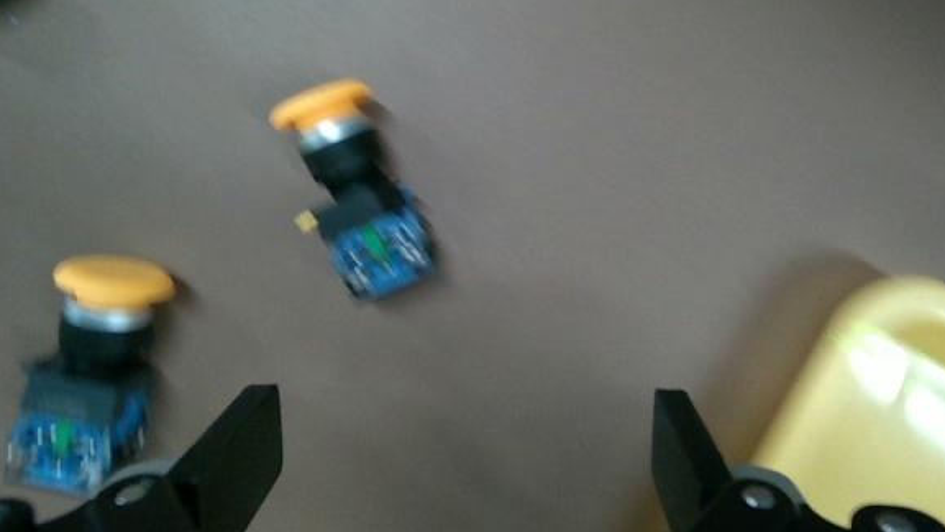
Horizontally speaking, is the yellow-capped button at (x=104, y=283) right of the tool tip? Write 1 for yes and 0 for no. 0
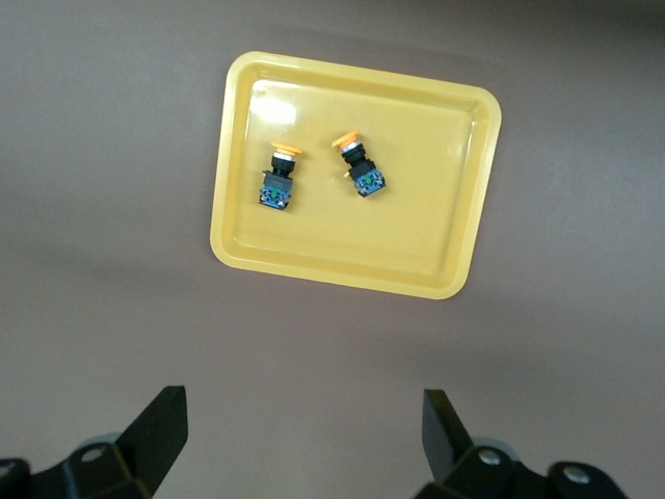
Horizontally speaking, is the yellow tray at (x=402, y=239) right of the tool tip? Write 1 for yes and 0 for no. 1
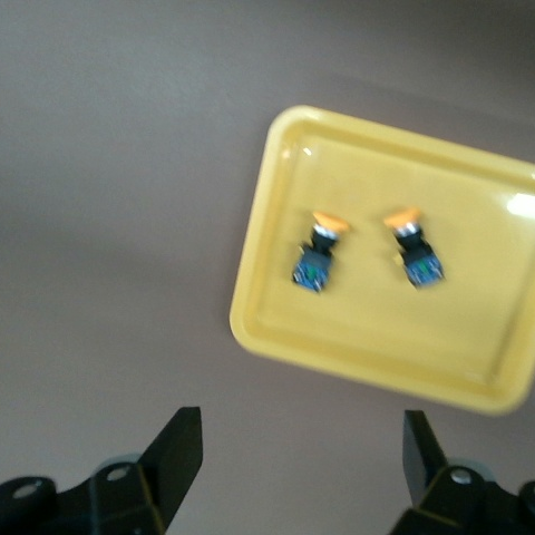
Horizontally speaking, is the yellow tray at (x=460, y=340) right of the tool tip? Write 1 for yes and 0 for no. 1
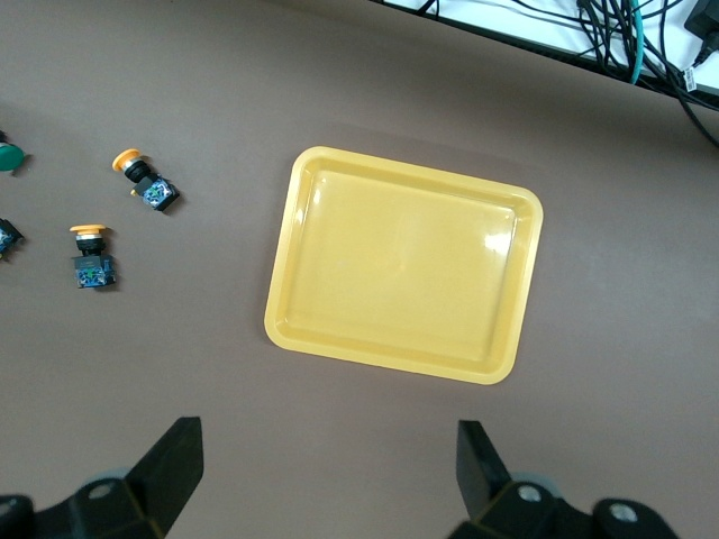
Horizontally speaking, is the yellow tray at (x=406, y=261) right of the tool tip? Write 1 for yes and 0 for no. 1
